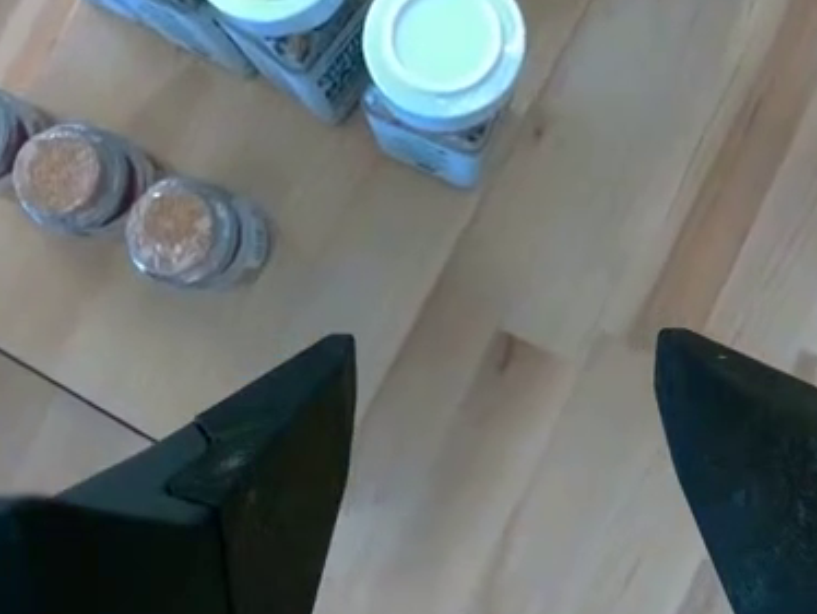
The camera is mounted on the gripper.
(1) If the lid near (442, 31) were pushed toward the left edge of the photo, would it get horizontally farther from the toppled jar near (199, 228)?
[A] yes
[B] no
Solution: B
(2) Which half of the photo, right or left, would you crop off to keep the toppled jar?
[A] right
[B] left
Solution: A
(3) If you cropped rows off the bottom of the photo one at a time, which of the lid or the toppled jar would disappear first?
[A] the toppled jar
[B] the lid
Solution: A
